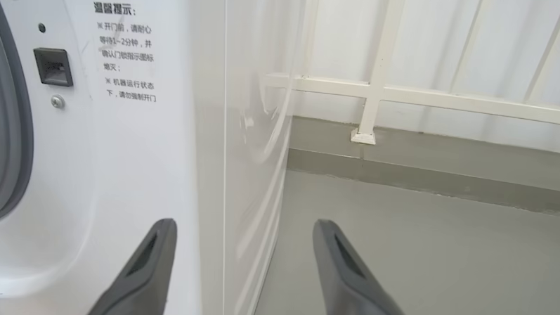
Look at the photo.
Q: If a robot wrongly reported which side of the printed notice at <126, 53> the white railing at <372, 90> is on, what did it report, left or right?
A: left
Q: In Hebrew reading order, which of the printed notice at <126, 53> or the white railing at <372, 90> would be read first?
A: the white railing
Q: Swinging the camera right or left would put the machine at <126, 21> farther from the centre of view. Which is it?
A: right
